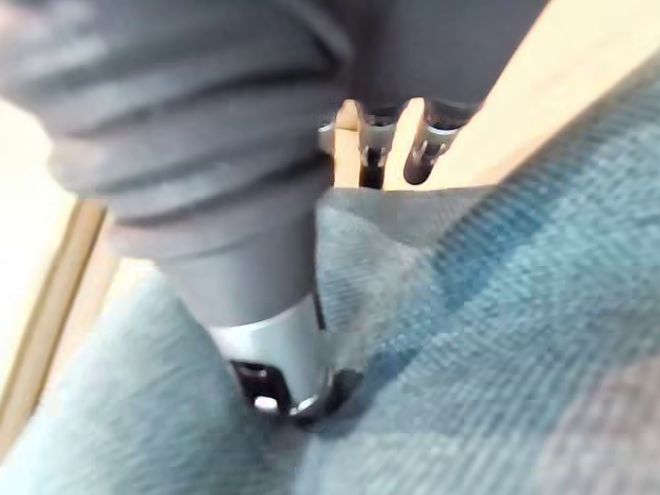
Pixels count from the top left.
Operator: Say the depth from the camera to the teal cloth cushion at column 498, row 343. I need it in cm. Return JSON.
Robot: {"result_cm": 7}
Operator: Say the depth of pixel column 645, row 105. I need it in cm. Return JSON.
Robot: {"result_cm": 7}
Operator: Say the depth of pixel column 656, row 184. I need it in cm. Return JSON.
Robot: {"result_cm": 7}
